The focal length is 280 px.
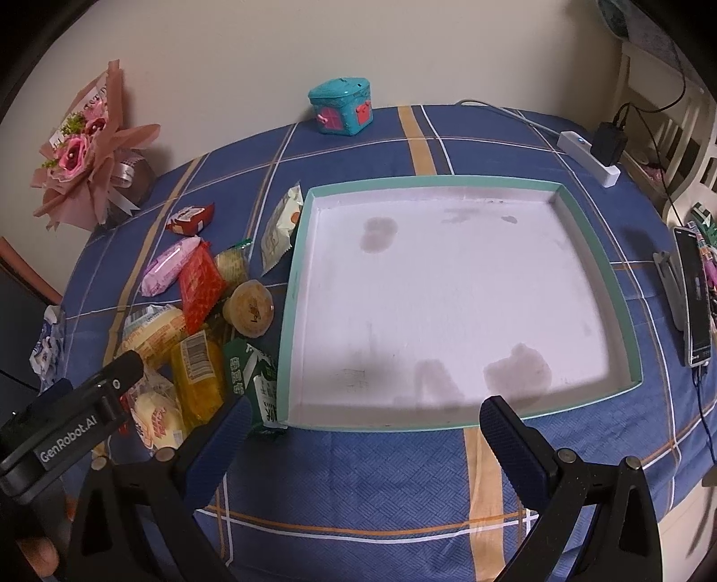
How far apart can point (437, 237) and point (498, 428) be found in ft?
0.670

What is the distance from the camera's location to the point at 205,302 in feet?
0.727

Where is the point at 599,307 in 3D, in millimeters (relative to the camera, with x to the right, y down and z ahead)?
(228, -7, 193)

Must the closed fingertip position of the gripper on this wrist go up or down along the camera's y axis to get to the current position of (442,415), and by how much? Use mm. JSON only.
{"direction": "down", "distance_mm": 36}

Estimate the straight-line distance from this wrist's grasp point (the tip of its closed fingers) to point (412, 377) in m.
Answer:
0.080

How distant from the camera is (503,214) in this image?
10.11 inches

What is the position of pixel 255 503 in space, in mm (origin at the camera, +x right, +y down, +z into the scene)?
(-86, 151, 170)

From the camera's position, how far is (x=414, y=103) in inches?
15.95

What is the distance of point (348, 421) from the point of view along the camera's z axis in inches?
7.58

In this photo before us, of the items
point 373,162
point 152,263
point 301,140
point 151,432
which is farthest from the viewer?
point 301,140

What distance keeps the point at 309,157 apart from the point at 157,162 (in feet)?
1.454

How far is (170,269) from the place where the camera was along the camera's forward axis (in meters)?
0.264

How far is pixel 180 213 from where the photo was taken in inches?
12.27

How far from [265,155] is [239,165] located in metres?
0.048

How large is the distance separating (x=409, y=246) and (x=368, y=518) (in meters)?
0.234

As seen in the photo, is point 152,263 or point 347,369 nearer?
point 347,369

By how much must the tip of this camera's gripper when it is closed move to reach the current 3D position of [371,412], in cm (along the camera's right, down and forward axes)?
(0.5, 3.5, 6.4)

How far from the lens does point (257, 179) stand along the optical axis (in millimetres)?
350

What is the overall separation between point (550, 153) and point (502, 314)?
326 millimetres

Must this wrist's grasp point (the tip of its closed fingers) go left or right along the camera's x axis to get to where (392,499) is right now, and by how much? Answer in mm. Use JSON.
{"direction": "right", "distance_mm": 20}

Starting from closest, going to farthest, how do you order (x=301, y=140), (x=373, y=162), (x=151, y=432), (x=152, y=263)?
1. (x=151, y=432)
2. (x=152, y=263)
3. (x=373, y=162)
4. (x=301, y=140)

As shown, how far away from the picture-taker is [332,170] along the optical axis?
0.327 m

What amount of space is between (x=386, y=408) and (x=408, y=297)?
0.093 m

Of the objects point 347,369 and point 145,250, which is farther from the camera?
point 145,250

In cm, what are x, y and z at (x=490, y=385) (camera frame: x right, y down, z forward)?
(9.6, 5.3, 18.8)

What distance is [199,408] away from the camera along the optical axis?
0.172m

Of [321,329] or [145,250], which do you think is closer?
[321,329]
